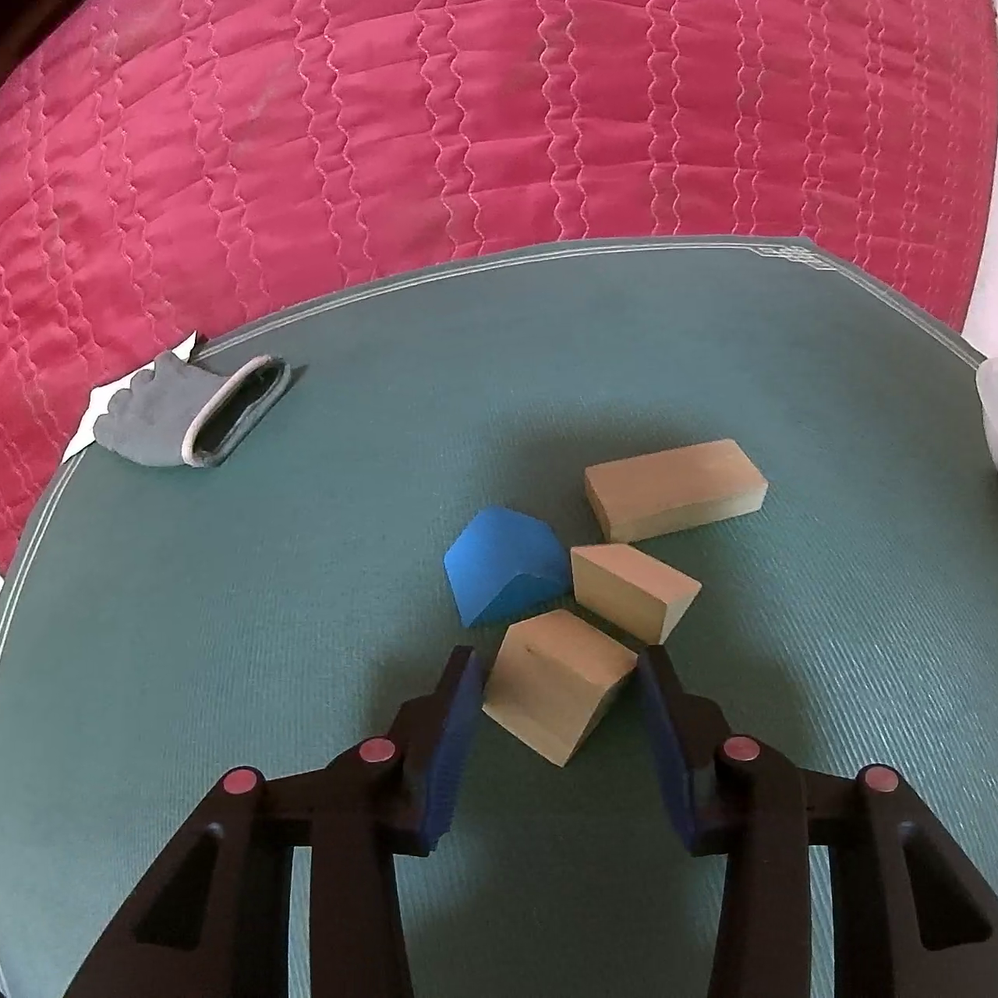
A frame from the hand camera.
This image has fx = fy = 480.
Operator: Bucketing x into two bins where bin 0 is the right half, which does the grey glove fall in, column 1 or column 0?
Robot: column 1
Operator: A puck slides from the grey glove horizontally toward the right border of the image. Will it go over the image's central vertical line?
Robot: yes
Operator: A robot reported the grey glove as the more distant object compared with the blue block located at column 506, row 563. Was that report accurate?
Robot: yes
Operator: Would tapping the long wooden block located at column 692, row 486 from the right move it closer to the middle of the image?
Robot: yes
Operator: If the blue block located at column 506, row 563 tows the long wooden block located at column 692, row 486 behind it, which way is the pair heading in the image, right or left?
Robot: left
